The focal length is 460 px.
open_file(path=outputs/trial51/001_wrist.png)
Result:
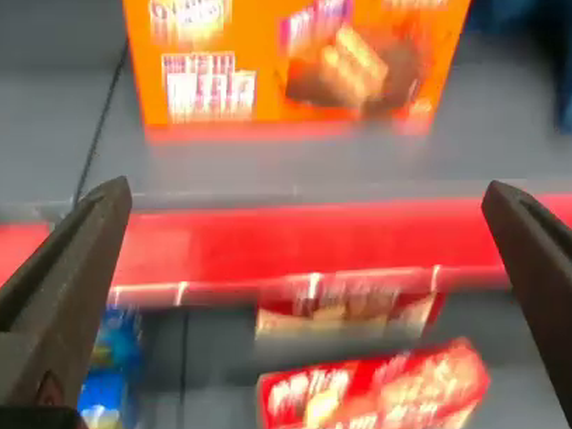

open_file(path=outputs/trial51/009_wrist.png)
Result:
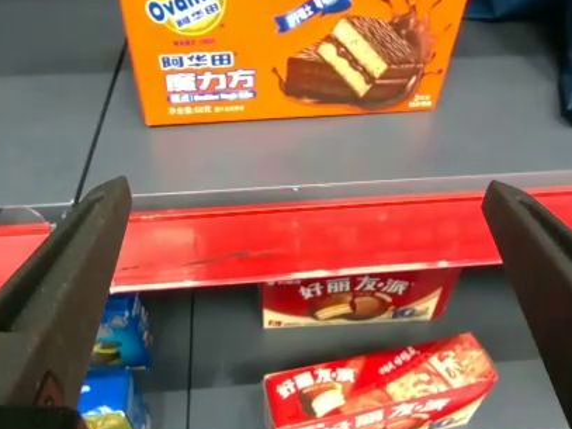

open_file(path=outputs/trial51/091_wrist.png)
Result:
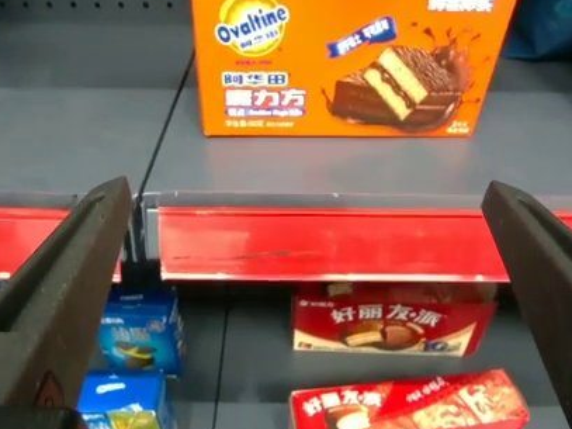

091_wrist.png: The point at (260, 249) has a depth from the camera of 10 inches.
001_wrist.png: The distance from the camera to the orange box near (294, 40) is 10 inches.
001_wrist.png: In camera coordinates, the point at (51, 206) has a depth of 9 inches.
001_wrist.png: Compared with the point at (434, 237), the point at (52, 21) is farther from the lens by 5 inches.
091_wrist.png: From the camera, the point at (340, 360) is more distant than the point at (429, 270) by 15 inches.
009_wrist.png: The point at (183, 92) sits 10 inches from the camera.
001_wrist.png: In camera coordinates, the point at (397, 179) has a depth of 10 inches.
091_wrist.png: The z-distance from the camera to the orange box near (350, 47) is 11 inches.
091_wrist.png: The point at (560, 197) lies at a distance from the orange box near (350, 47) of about 6 inches.
